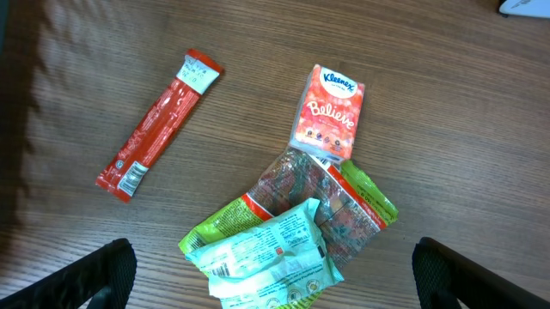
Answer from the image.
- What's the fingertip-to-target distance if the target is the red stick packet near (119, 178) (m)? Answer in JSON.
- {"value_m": 0.211}
